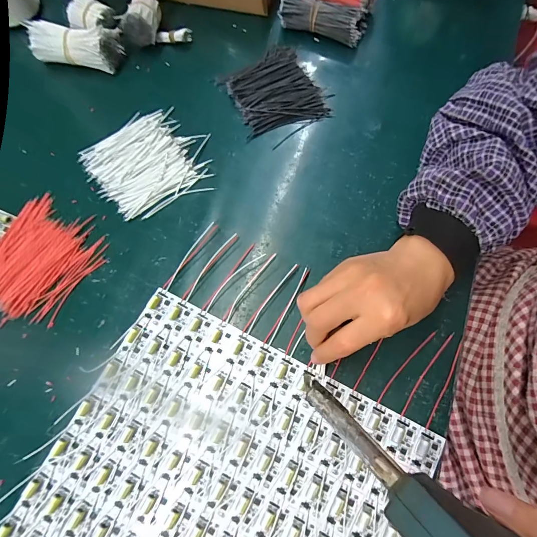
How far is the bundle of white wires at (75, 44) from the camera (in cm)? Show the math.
Edge pixels: (28, 36), (125, 54)
Physical size ≈ 11.1 cm
Size in pixels = √((125 − 28)² + (54 − 36)²) = 99 px
Focal length ≈ 320 px
Distance = focal length × physical size / size in pixels = 320 × 11.1 / 99 = 35.9 cm
